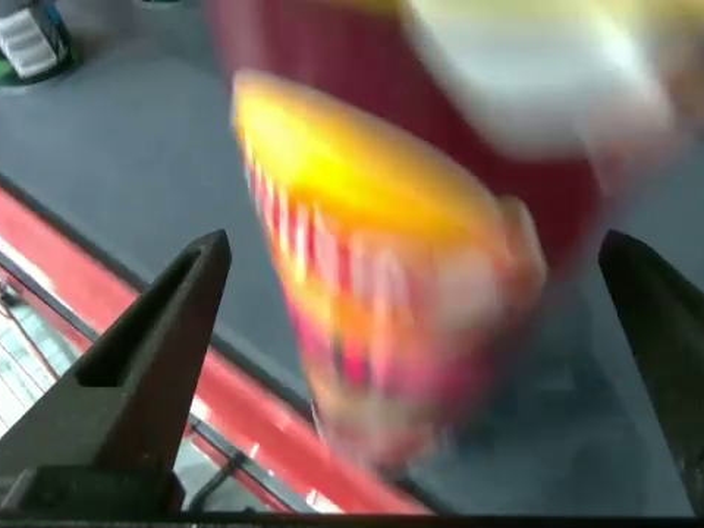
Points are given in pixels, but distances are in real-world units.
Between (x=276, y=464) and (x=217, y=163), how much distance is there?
175 millimetres

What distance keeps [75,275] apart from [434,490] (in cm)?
21.4

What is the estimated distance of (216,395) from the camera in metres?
0.23

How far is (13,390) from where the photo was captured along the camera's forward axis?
1.12 m

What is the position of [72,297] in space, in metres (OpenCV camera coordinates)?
(-0.151, 0.018, 0.270)

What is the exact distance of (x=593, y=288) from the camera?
9.85 inches

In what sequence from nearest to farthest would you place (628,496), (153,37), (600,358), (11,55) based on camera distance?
(628,496) < (600,358) < (11,55) < (153,37)

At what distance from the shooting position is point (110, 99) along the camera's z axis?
325 millimetres

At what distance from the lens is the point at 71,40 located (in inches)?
13.30

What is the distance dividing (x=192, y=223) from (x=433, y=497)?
0.18m

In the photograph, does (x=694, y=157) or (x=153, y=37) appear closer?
(x=694, y=157)

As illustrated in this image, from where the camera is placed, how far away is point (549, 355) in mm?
229

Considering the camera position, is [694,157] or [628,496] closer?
[628,496]

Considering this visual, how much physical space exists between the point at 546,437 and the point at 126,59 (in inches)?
14.02

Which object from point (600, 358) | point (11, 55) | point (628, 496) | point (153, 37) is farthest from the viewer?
point (153, 37)

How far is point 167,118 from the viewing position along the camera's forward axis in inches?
12.46

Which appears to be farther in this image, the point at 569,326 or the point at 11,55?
the point at 11,55

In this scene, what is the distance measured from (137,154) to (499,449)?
0.26m

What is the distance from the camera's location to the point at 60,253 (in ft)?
0.89

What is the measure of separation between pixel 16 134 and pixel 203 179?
0.12 metres

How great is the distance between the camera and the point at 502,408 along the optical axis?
0.700ft

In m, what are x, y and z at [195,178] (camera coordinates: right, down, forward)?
(-0.091, -0.050, 0.289)

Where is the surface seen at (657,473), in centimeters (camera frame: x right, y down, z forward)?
(13.1, 9.0, 20.0)
